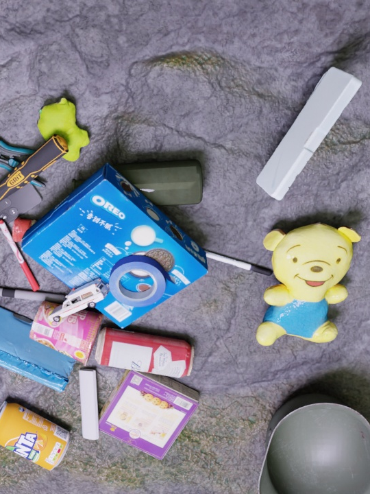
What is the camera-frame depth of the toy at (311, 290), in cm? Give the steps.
Opposite edges: (318, 222), (318, 343)
Actual size across the line of sight ~ 19.9 cm
Apparent size = 343 - 222 = 121 px
Focal length ~ 630 px
Depth = focal length * actual size / apparent size = 630 * 19.9 / 121 = 103.6 cm
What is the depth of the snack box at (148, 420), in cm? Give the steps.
Opposite edges: (113, 391), (184, 427)
Actual size across the line of sight ~ 14.8 cm
Apparent size = sqrt((184 - 113)**2 + (427 - 391)**2) = 80 px
Depth = focal length * actual size / apparent size = 630 * 14.8 / 80 = 116.5 cm
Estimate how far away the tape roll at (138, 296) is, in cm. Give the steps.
Opposite edges: (108, 281), (167, 280)
Actual size across the line of sight ~ 9.3 cm
Apparent size = sqrt((167 - 108)**2 + (281 - 280)**2) = 59 px
Depth = focal length * actual size / apparent size = 630 * 9.3 / 59 = 99.3 cm
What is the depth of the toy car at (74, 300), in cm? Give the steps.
Opposite edges: (49, 315), (108, 289)
Actual size across the line of sight ~ 10.6 cm
Apparent size = sqrt((108 - 49)**2 + (315 - 289)**2) = 64 px
Depth = focal length * actual size / apparent size = 630 * 10.6 / 64 = 104.3 cm
